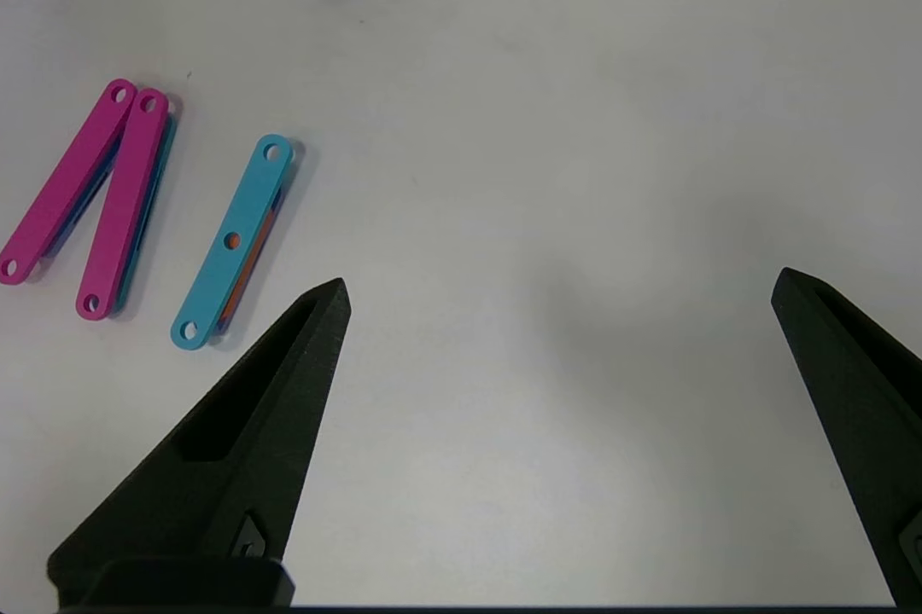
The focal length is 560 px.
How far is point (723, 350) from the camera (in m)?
0.251
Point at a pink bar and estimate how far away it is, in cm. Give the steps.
Pixel: (141, 141)
Endpoints: (91, 320), (155, 89)
Size in pixels = sqrt((155 - 91)^2 + (320 - 89)^2) = 240 px
Real size: about 12.9 cm
Distance = focal length * real size / size in pixels = 560 * 12.9 / 240 = 30.1 cm
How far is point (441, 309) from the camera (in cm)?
27.2
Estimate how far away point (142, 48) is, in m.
0.320
